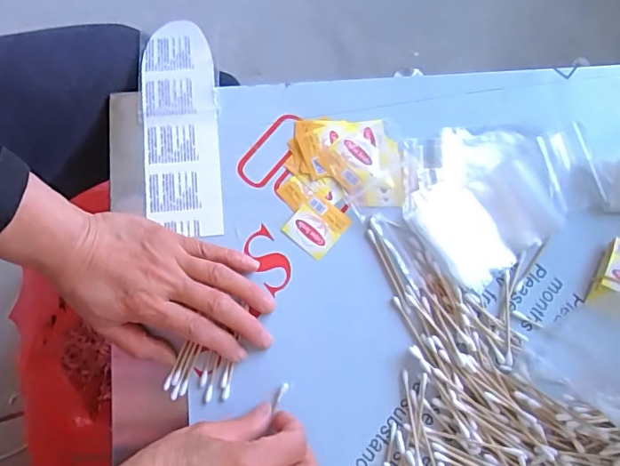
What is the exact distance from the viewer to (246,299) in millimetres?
371

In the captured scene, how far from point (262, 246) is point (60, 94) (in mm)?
202

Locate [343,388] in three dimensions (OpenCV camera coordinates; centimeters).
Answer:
(2.5, 11.8, 37.8)

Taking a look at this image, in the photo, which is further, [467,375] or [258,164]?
[258,164]

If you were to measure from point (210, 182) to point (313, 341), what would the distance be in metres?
0.151

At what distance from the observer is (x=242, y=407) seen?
372 mm

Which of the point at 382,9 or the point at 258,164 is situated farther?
the point at 382,9

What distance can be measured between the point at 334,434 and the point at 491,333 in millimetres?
141

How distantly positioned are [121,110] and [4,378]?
2.172 feet

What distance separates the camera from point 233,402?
37.3 cm

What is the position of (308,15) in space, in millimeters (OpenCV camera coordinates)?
(-3, -457, 1047)

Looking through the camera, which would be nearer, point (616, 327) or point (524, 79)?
point (616, 327)

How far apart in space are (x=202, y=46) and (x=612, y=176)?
35.1cm

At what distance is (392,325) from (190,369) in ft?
0.513

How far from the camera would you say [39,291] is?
609 mm

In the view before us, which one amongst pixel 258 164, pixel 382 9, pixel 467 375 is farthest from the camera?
pixel 382 9

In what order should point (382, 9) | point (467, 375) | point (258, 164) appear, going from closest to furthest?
point (467, 375)
point (258, 164)
point (382, 9)

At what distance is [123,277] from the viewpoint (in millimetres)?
348

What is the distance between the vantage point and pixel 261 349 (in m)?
0.375

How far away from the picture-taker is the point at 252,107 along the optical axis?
16.34 inches

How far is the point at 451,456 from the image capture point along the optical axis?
36.1 centimetres

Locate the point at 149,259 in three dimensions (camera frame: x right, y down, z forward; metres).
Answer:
(-0.115, 0.019, 0.356)

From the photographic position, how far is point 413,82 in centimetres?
42.1
